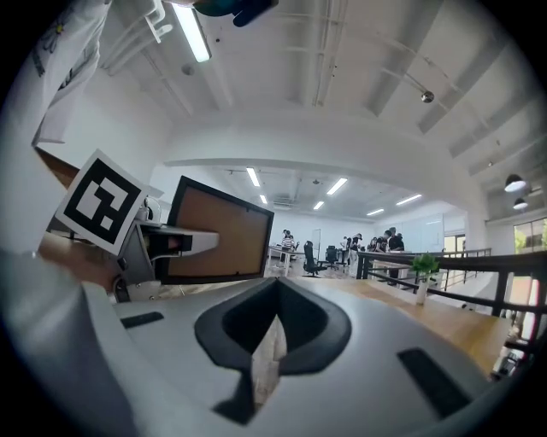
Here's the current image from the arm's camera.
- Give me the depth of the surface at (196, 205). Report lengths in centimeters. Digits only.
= 16.1
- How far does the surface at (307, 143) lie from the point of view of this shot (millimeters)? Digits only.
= 1744
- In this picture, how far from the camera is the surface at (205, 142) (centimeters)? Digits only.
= 186.0
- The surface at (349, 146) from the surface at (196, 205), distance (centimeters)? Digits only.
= 224.6
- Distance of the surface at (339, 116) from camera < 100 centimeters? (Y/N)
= N
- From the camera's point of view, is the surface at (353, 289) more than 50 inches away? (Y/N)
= N
